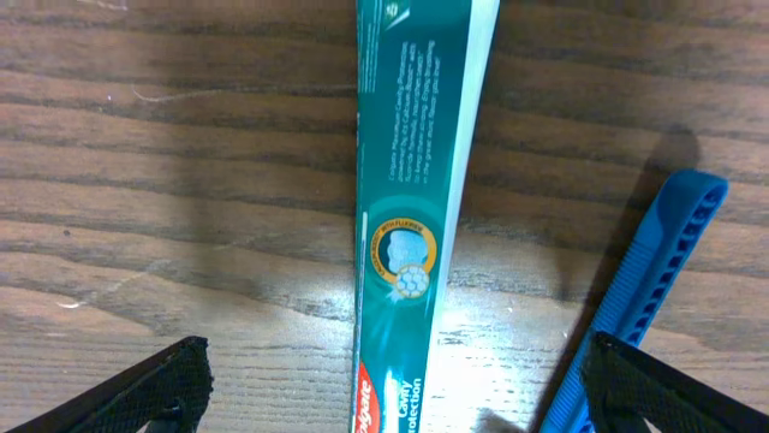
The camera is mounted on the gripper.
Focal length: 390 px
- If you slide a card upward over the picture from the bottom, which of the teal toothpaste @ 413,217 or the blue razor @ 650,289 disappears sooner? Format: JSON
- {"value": "the blue razor"}
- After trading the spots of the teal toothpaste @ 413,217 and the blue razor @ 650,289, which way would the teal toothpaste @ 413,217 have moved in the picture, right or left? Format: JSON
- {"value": "right"}
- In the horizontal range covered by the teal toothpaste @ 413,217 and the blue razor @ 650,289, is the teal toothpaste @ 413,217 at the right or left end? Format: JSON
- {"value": "left"}
